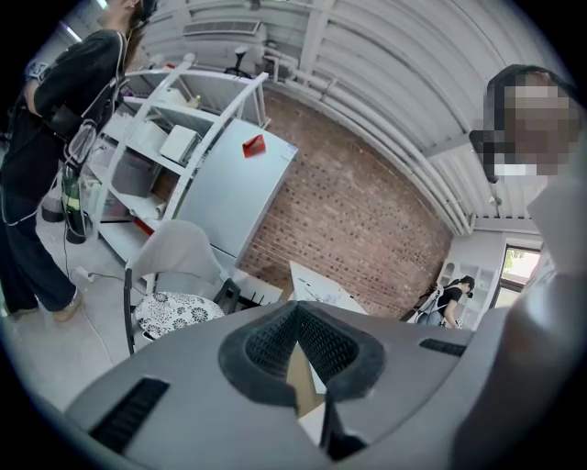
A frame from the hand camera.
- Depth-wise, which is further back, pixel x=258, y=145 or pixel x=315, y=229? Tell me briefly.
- Of pixel x=258, y=145 and pixel x=315, y=229, the one sitting further away is pixel x=315, y=229.
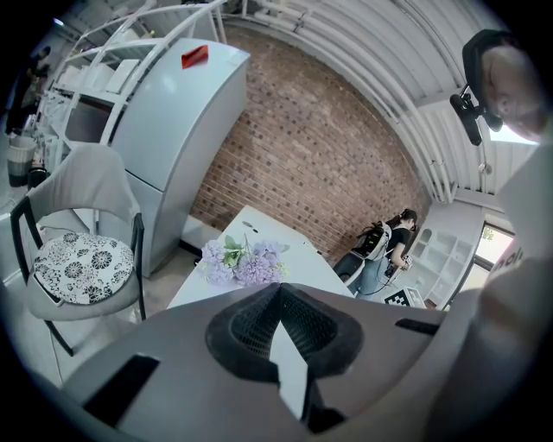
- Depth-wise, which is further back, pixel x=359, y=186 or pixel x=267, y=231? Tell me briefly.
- Of pixel x=359, y=186 and pixel x=267, y=231, the one sitting further away is pixel x=359, y=186.
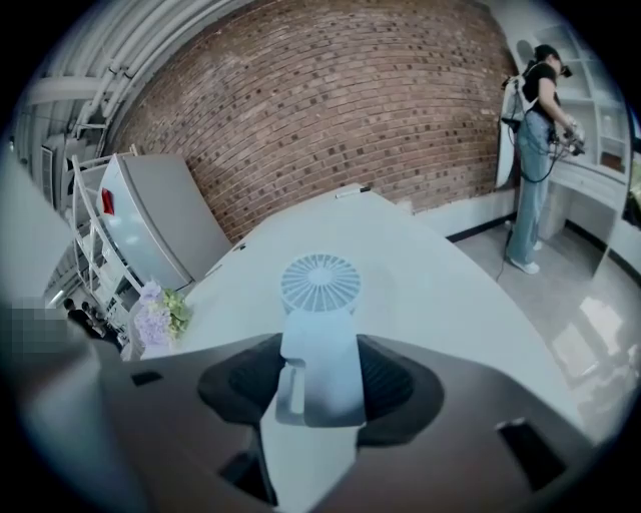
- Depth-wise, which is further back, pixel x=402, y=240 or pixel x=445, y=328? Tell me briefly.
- Of pixel x=402, y=240 and pixel x=445, y=328, the one sitting further away is pixel x=402, y=240.
